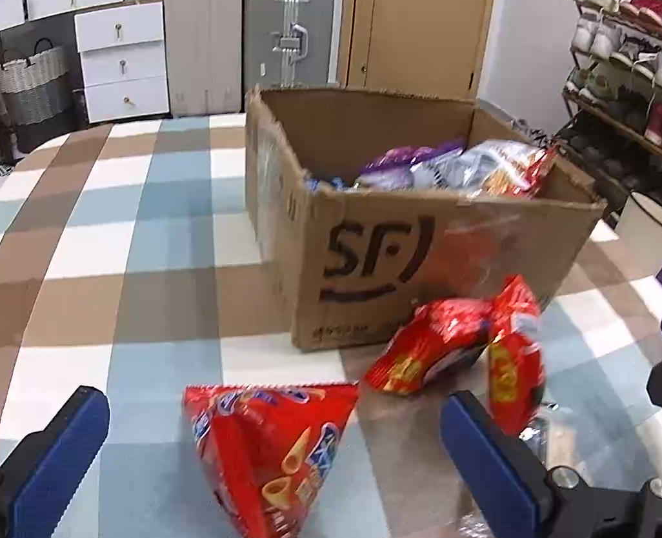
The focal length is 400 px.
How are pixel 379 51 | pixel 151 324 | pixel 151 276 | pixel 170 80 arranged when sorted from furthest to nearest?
pixel 379 51 > pixel 170 80 > pixel 151 276 > pixel 151 324

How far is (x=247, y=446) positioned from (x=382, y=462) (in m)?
0.091

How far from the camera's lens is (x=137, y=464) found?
0.158 m

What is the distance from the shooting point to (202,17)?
3.972 feet

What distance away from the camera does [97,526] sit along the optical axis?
129 millimetres

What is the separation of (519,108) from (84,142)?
2.289 m

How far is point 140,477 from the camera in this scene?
0.503 ft

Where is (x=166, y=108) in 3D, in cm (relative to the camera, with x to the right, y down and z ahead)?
(-65.1, -66.3, 142.8)

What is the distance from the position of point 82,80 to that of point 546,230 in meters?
1.676

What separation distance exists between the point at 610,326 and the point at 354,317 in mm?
247

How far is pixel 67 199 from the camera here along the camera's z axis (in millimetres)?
313

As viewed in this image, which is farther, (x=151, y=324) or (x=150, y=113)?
(x=150, y=113)

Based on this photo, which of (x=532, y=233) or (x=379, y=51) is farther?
(x=379, y=51)

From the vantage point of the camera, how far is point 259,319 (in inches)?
9.52

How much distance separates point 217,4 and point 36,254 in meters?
1.362

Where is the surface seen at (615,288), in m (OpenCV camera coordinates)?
(0.289, 0.018, 0.324)

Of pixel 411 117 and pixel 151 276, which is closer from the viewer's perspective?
pixel 151 276

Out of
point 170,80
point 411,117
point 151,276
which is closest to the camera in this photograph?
point 151,276

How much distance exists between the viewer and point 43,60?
1.097 meters

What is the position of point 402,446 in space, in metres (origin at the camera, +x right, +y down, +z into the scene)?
(0.040, 0.091, 0.190)

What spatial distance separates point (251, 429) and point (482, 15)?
8.554ft

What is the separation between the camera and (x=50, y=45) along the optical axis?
53.49 inches

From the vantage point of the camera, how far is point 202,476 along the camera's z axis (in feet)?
0.529
